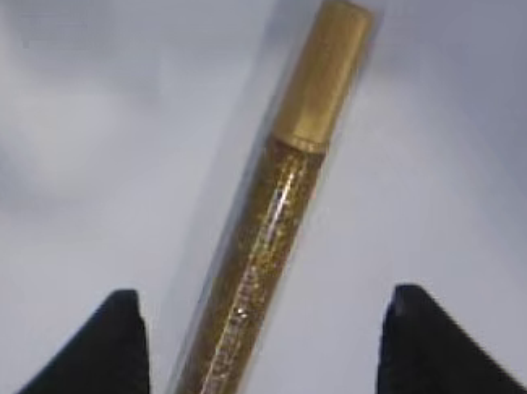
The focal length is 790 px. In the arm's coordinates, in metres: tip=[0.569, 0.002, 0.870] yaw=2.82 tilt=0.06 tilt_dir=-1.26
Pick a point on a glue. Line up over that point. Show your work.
Glue: at (261, 247)
Going straight down, the gripper lands at: (263, 158)
Gap right in the image: about 0.000 m
Gap up in the image: about -0.021 m
Image right, in the arm's axes = (cos(yaw), sin(yaw)) = (cos(2.82), sin(2.82)) = (-0.949, 0.316)
Image up, in the arm's axes = (-sin(yaw), cos(yaw)) = (-0.316, -0.949)
Move = gap right * image right + gap up * image up = 0.000 * (-0.949, 0.316) + (-0.021) * (-0.316, -0.949) = (0.007, 0.020) m
New position = tip + move = (0.569, 0.002) + (0.007, 0.020) = (0.576, 0.022) m
Distance to move = sqrt(0.007^2 + 0.020^2) = 0.021 m
Lined up before moving (within 0.02 m)? 0.021 >= 0.02, so no
